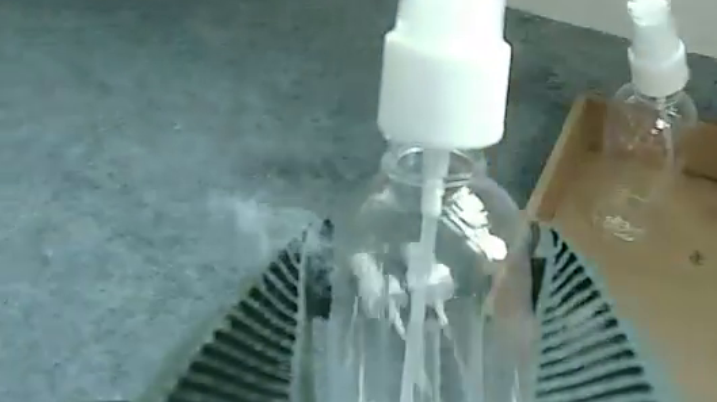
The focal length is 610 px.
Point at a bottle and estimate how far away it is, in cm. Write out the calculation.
Position in the image: (651, 122)
Endpoints: (609, 109), (694, 125)
Apparent size = sqrt((694 - 609)^2 + (125 - 109)^2) = 86 px
True size ≈ 3.8 cm
Depth = focal length * true size / apparent size = 610 * 3.8 / 86 = 27.0 cm
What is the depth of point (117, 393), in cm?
29.5
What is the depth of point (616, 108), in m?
0.284
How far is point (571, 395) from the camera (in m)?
0.085
